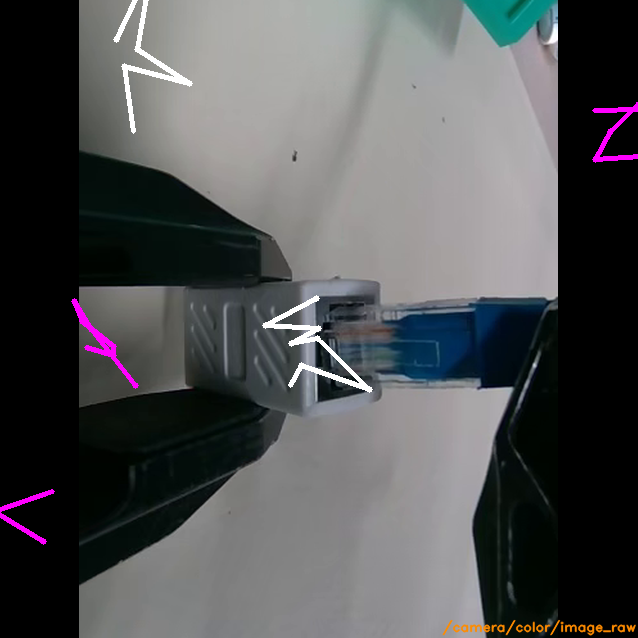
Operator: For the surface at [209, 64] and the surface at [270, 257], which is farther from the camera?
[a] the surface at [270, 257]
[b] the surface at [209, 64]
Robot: b
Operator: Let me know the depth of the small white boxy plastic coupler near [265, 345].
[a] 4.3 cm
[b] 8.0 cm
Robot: b
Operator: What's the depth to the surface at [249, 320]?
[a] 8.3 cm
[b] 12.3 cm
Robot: a
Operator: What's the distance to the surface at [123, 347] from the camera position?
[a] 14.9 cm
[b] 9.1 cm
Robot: b
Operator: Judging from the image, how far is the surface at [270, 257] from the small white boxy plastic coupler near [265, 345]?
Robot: 1.6 cm.
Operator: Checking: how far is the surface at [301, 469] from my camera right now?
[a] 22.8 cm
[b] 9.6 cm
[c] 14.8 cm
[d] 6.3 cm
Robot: c
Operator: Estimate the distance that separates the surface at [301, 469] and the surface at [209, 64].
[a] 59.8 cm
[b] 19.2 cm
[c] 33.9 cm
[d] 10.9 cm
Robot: d
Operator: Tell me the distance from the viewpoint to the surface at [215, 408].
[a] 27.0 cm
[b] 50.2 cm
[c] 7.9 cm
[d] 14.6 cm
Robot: c
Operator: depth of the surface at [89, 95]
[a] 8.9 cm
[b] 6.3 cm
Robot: a
